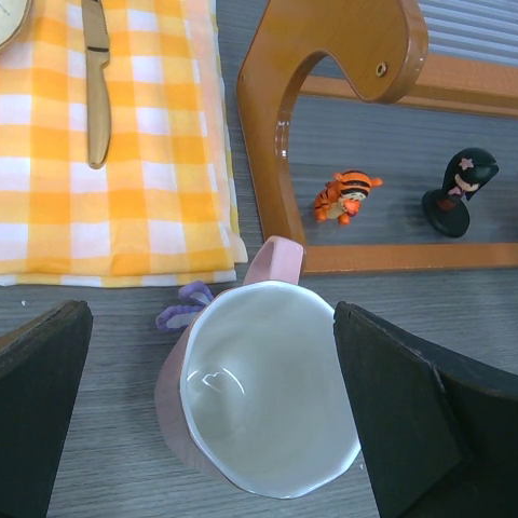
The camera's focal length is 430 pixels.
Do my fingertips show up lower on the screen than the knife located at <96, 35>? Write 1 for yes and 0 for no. 1.
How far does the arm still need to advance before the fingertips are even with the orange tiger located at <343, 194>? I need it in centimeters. Roughly 13.7 cm.
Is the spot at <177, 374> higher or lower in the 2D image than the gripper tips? Lower.
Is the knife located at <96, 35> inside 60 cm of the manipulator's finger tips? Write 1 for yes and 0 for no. 1
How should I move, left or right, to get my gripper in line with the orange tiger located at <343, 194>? Right.
